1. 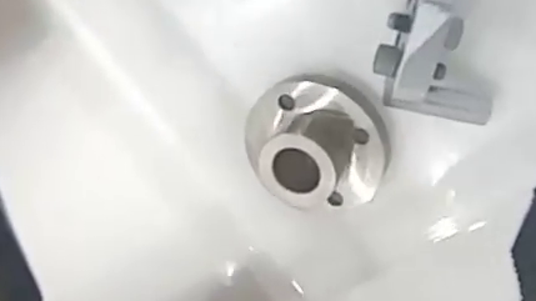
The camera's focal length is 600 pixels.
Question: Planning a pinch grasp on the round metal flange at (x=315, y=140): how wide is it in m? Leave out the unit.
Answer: 0.052

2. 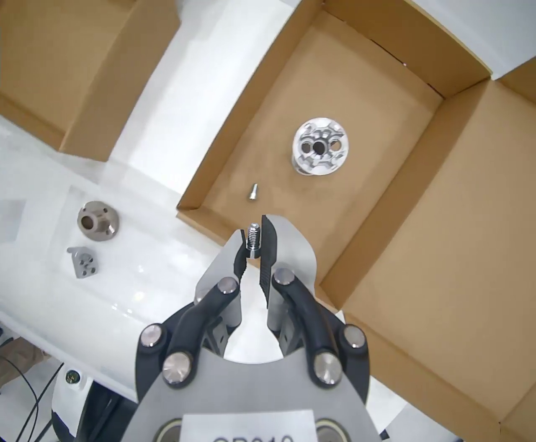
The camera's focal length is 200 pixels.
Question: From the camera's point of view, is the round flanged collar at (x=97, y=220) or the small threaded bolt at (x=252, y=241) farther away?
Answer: round flanged collar

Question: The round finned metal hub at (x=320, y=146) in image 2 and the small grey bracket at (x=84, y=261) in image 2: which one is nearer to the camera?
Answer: round finned metal hub

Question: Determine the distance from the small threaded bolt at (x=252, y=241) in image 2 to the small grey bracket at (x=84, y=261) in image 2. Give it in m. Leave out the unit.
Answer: 0.294

